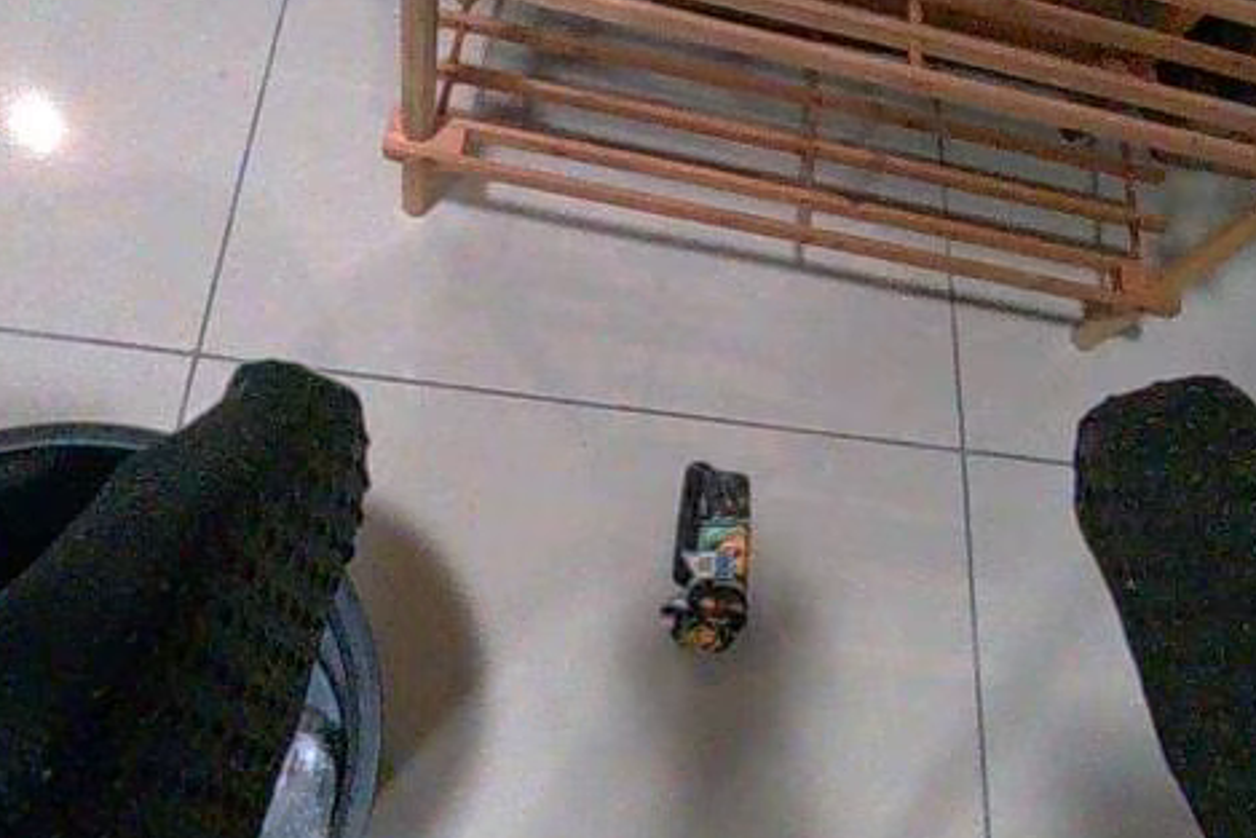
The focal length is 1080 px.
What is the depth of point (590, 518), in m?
0.71
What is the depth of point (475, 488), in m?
0.71
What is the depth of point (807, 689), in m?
0.69
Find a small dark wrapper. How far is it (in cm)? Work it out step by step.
Pixel: (713, 531)
Edges: (698, 648), (728, 471)
Apparent size = √((728 - 698)² + (648 - 471)²) = 180 px
True size ≈ 11.5 cm
Distance from the camera = focal length · true size / apparent size = 1080 · 11.5 / 180 = 69.0 cm
